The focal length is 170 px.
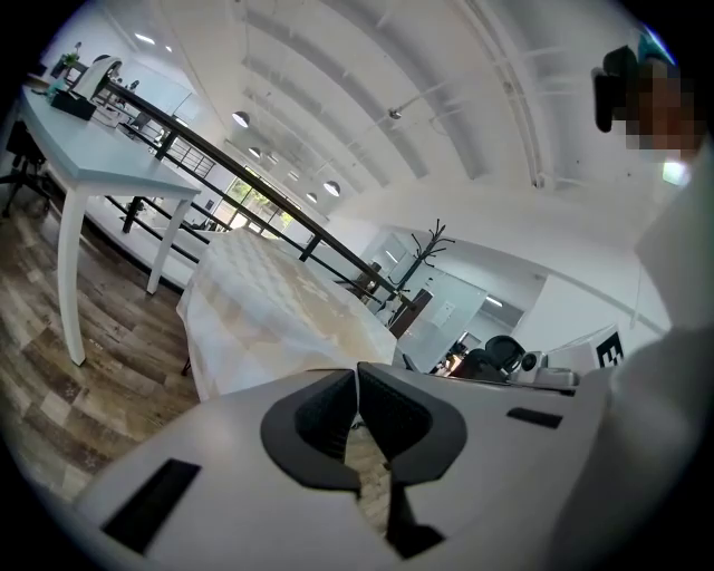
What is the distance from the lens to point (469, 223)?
2.14 m

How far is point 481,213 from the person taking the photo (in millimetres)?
2027

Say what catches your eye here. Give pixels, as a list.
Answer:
- tablecloth [279,301]

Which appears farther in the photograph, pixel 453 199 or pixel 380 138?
pixel 380 138

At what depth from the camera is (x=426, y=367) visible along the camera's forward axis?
3497mm

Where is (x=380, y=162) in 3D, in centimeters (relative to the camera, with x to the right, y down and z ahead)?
(65.9, -314.8, 378.5)

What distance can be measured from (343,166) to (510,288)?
5.46 metres

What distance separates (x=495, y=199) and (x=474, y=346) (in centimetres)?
551.2

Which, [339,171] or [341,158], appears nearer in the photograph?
[341,158]

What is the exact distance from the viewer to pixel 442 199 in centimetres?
274.9

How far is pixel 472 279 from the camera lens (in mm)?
3337

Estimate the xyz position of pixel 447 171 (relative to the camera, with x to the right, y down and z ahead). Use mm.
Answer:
(1891, -2313, 2826)

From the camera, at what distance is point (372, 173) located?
14.425ft

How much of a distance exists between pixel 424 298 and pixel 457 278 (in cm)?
226.3

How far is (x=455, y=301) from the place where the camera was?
11.936ft

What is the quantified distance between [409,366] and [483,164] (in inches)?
129.29

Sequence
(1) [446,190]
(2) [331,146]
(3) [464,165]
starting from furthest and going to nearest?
(2) [331,146] → (1) [446,190] → (3) [464,165]

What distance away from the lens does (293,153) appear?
505.6 cm
